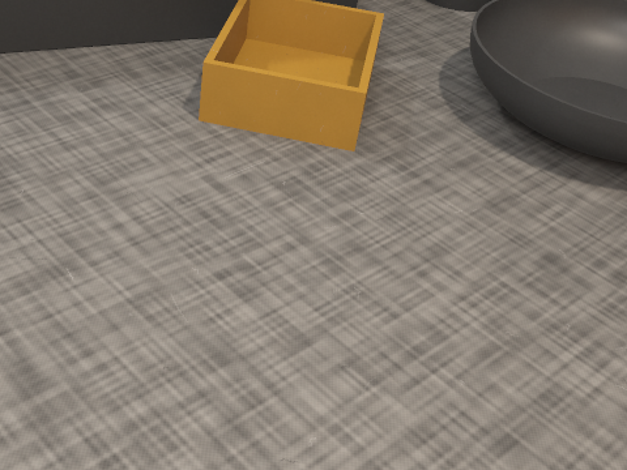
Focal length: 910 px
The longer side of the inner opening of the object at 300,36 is 3.1 inches.
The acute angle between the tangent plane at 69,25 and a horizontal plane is 90°.
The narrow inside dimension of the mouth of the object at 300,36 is 2.5 inches.
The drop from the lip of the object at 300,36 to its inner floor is 1.0 inches.
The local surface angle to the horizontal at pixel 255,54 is 0°.
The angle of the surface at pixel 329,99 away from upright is 0°.
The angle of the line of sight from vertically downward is 53°.
